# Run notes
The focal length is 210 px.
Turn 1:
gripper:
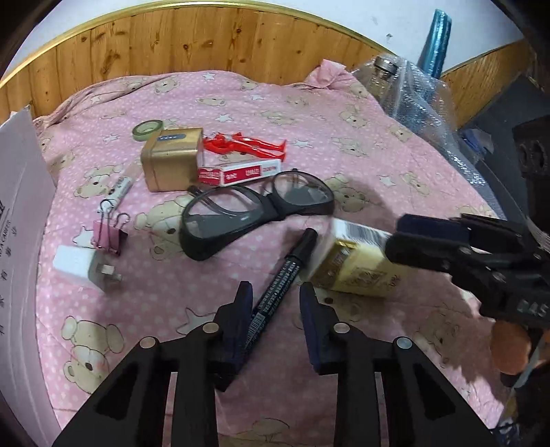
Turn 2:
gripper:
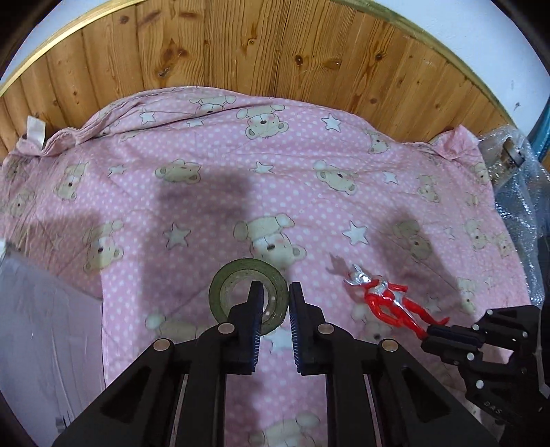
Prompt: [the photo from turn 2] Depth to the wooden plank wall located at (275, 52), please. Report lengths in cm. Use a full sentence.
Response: Seen from the camera, the wooden plank wall located at (275, 52) lies at a depth of 19.8 centimetres.

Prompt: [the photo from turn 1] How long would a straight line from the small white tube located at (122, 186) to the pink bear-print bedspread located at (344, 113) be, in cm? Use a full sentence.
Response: The straight-line distance between the small white tube located at (122, 186) and the pink bear-print bedspread located at (344, 113) is 43.0 centimetres.

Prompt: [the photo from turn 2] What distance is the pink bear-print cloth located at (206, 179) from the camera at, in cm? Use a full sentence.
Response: The z-distance from the camera to the pink bear-print cloth located at (206, 179) is 20.8 centimetres.

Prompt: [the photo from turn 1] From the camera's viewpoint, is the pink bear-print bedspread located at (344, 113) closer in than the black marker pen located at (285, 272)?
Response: No

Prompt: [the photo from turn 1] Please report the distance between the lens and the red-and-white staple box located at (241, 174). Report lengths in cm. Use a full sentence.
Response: Seen from the camera, the red-and-white staple box located at (241, 174) lies at a depth of 16.5 centimetres.

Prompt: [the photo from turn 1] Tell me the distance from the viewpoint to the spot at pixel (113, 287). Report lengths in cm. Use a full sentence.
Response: The camera sees the spot at pixel (113, 287) at a depth of 11.6 centimetres.

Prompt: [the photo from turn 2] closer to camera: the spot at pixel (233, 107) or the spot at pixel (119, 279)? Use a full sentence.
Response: Between the spot at pixel (233, 107) and the spot at pixel (119, 279), the one that comes first in depth is the spot at pixel (119, 279).

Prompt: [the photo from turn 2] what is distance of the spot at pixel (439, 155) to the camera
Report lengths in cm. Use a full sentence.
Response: Seen from the camera, the spot at pixel (439, 155) lies at a depth of 32.5 centimetres.

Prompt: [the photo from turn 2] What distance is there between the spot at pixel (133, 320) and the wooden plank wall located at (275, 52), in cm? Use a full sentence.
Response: The distance from the spot at pixel (133, 320) to the wooden plank wall located at (275, 52) is 33.7 centimetres.

